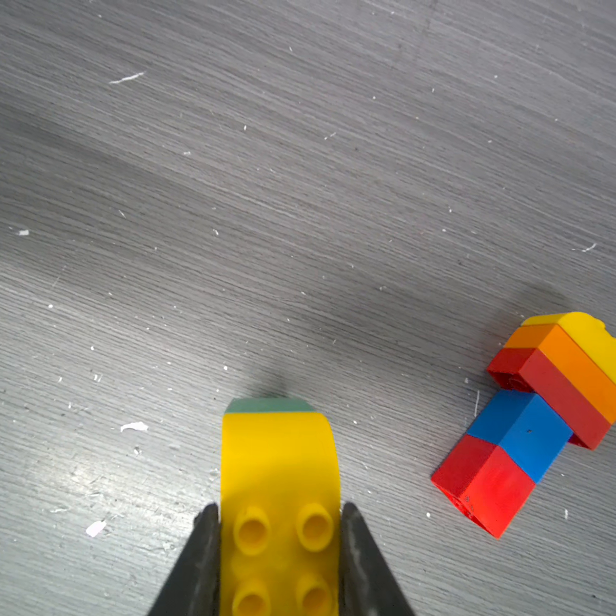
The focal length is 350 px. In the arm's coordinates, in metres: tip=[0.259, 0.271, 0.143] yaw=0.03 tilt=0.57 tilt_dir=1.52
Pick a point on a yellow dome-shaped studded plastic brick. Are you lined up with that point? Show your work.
Yellow dome-shaped studded plastic brick: at (605, 350)
Where the gripper would land: (287, 520)
Gap right in the picture: about 0.193 m
Gap up in the picture: about 0.046 m
Picture right, in the arm's axes = (cos(yaw), sin(yaw)) = (cos(0.03), sin(0.03)) = (1.000, 0.030)
Picture up, in the arm's axes = (-sin(yaw), cos(yaw)) = (-0.030, 1.000)
Move = gap right * picture right + gap up * picture up = 0.193 * (1.000, 0.030) + 0.046 * (-0.030, 1.000) = (0.192, 0.052) m
Goal = tip + move = (0.259, 0.271) + (0.192, 0.052) = (0.451, 0.323) m
Distance to move = sqrt(0.192^2 + 0.052^2) = 0.199 m
Lined up (within 0.02 m)? 0.199 >= 0.02, so no
